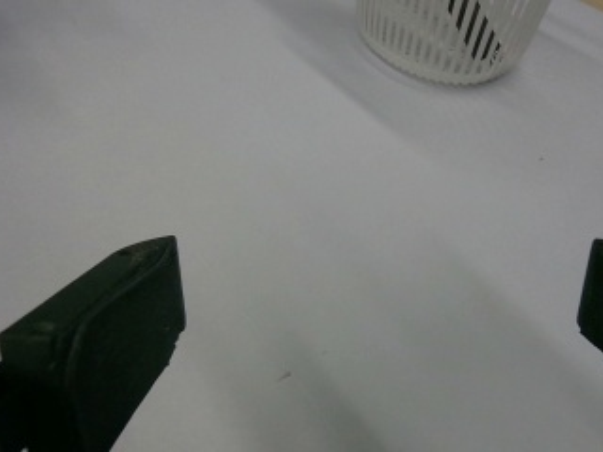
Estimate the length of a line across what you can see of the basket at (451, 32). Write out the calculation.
True size ≈ 11.1 cm
Opposite edges: (364, 43), (530, 43)
Size in the image = 530 - 364 = 166 px
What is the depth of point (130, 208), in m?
0.214
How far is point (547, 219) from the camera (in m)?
0.221
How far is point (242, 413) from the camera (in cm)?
16.2
